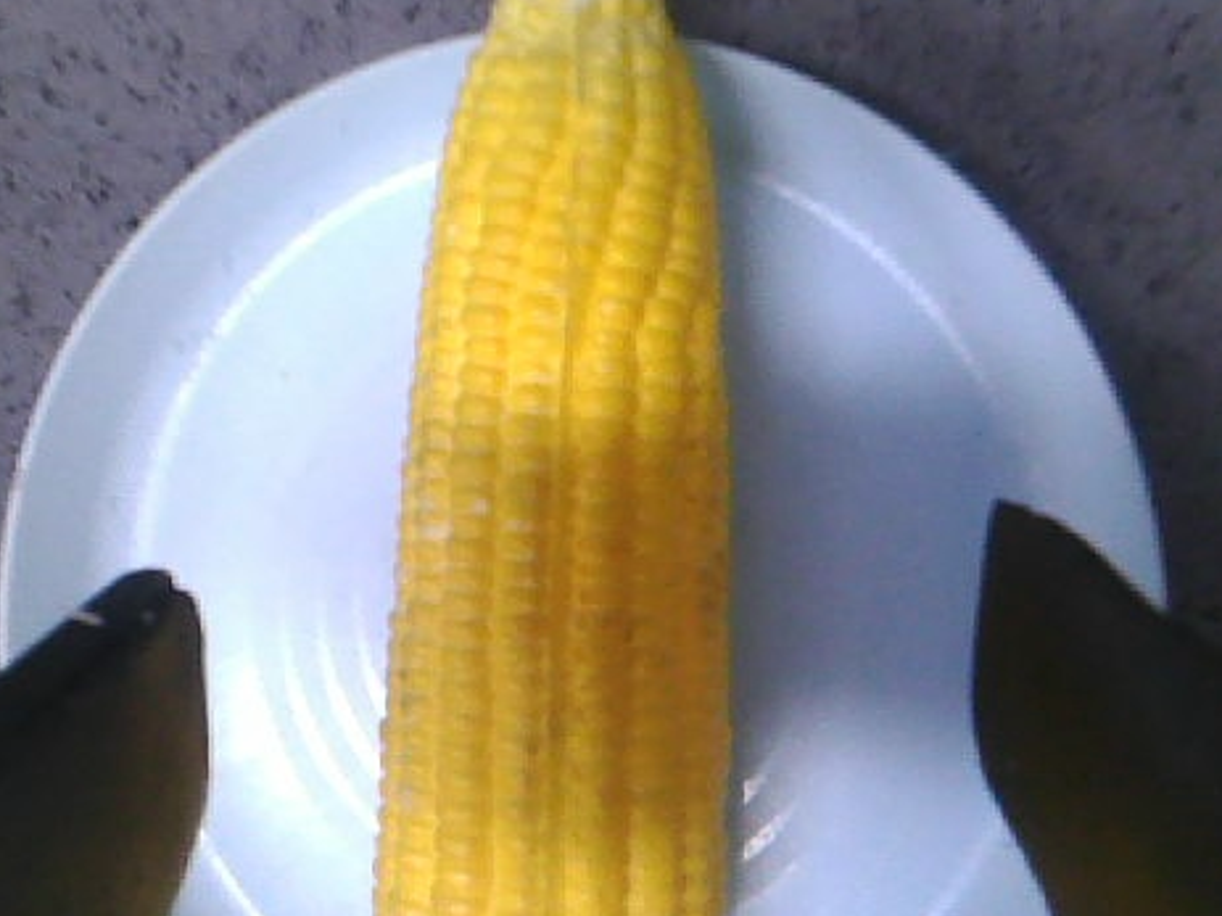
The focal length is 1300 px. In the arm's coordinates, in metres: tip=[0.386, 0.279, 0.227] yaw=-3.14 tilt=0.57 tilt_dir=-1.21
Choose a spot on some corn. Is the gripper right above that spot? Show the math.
Corn: pixel (555, 737)
Spot straight below the gripper: (707, 608)
Offset right in the picture ≈ -0.019 m
Offset up in the picture ≈ -0.016 m
Picture right, in the arm's axes = (cos(yaw), sin(yaw)) = (cos(-3.14), sin(-3.14)) = (-1.000, -0.002)
Picture up, in the arm's axes = (-sin(yaw), cos(yaw)) = (0.002, -1.000)
Move = offset right × picture right + offset up × picture up = -0.019 × (-1.000, -0.002) + (-0.016) × (0.002, -1.000) = (0.019, 0.016) m
Goal = tip + move = (0.386, 0.279) + (0.019, 0.016) = (0.405, 0.295) m
Distance to move = √(0.019² + 0.016²) = 0.025 m
Lined up (within 0.02 m)? 0.025 ≥ 0.02, so no
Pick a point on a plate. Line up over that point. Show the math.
Plate: pixel (215, 442)
Spot straight below the gripper: (707, 608)
Offset right in the picture ≈ -0.091 m
Offset up in the picture ≈ 0.027 m
Picture right, in the arm's axes = (cos(yaw), sin(yaw)) = (cos(-3.14), sin(-3.14)) = (-1.000, -0.002)
Picture up, in the arm's axes = (-sin(yaw), cos(yaw)) = (0.002, -1.000)
Move = offset right × picture right + offset up × picture up = -0.091 × (-1.000, -0.002) + 0.027 × (0.002, -1.000) = (0.091, -0.027) m
Goal = tip + move = (0.386, 0.279) + (0.091, -0.027) = (0.477, 0.252) m
Distance to move = √(0.091² + (-0.027)²) = 0.095 m
Already lined up (within 0.02 m)? 0.095 ≥ 0.02, so no
